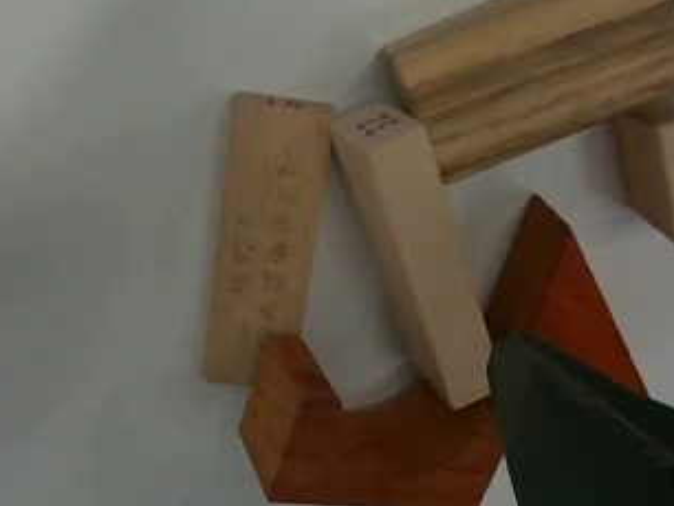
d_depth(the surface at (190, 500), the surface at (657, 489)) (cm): 16.4
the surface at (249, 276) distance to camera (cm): 21.4
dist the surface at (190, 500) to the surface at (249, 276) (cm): 8.1
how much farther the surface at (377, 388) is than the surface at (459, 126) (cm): 5.5
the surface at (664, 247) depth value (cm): 23.4
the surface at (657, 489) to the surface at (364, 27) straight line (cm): 14.4
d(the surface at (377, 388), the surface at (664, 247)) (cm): 8.5
